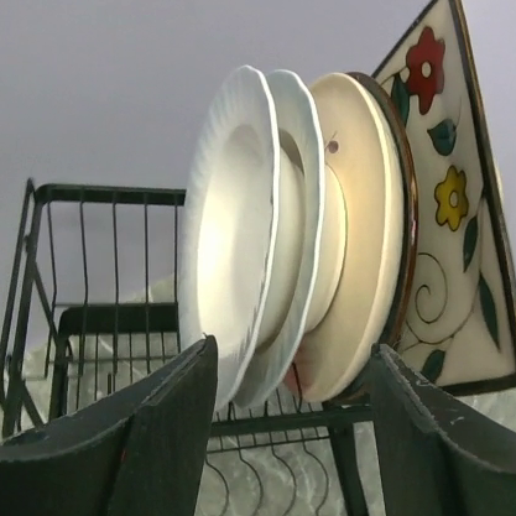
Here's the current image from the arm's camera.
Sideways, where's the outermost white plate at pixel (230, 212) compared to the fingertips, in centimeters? 6 cm to the left, more or less.
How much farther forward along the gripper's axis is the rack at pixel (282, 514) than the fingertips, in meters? 0.06 m along the approach axis.
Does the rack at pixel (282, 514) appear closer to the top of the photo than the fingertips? No.
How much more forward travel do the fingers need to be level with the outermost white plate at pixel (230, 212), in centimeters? 19 cm or so.
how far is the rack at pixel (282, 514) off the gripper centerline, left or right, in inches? It's 1 in to the left.
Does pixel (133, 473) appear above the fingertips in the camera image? No.
